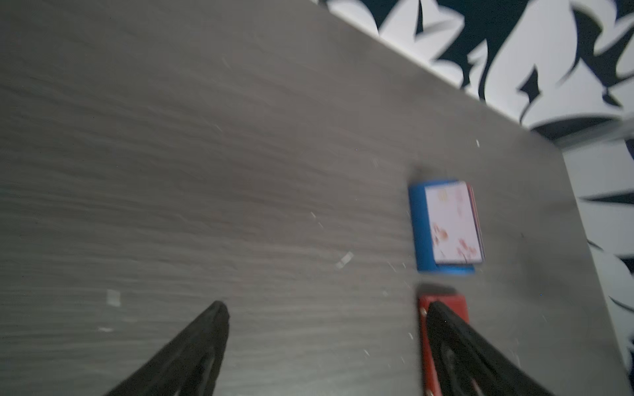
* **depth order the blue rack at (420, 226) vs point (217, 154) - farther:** the blue rack at (420, 226)
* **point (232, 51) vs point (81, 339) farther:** point (232, 51)
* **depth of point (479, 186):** 399 mm
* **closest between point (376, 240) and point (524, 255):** point (376, 240)
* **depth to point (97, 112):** 176 mm
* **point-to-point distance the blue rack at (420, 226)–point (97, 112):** 339 mm
